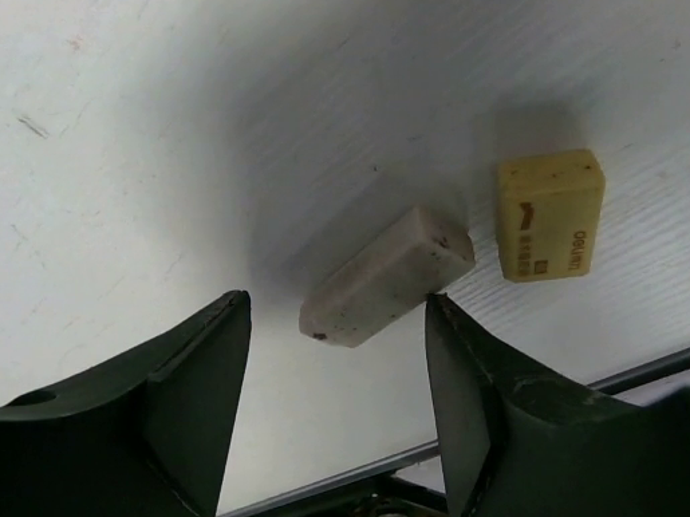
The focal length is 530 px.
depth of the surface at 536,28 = 9.9 centimeters
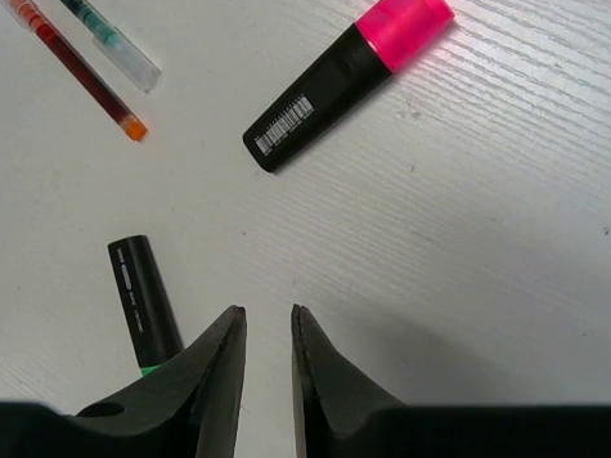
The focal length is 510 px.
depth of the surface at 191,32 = 25.9 centimeters
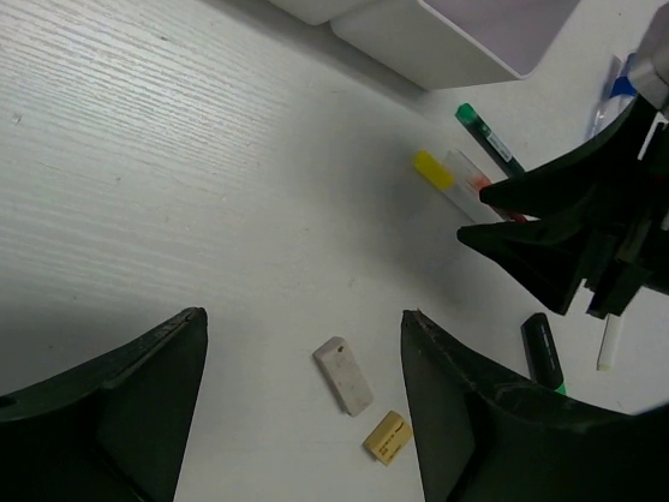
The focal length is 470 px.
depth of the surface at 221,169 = 24.8 centimeters
